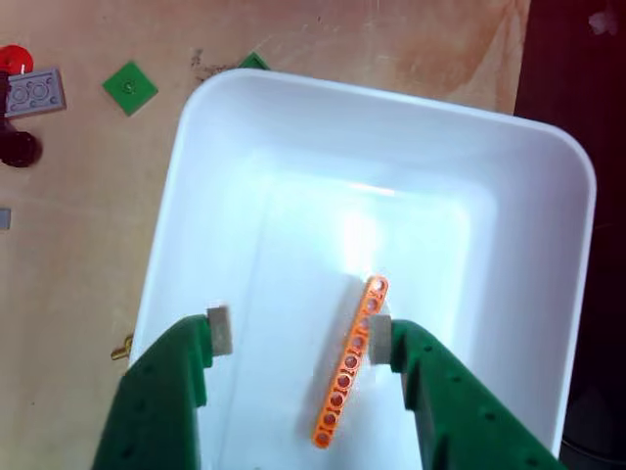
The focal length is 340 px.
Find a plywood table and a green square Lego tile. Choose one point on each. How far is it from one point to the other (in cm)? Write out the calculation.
Plywood table: at (89, 196), depth ~ 25.6 cm
Green square Lego tile: at (130, 87), depth ~ 25.9 cm
Offset in the image plane ~ 8.8 cm
Depth offset = 25.9 - 25.6 = 0.3 cm
Straight-line distance = sqrt(offset in the image plane**2 + depth offset**2) = sqrt(8.8**2 + 0.3**2) = 8.8 cm
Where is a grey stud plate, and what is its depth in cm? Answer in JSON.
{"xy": [36, 93], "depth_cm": 25.4}
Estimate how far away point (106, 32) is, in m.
0.26
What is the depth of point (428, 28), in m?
0.27
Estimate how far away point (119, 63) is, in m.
0.26
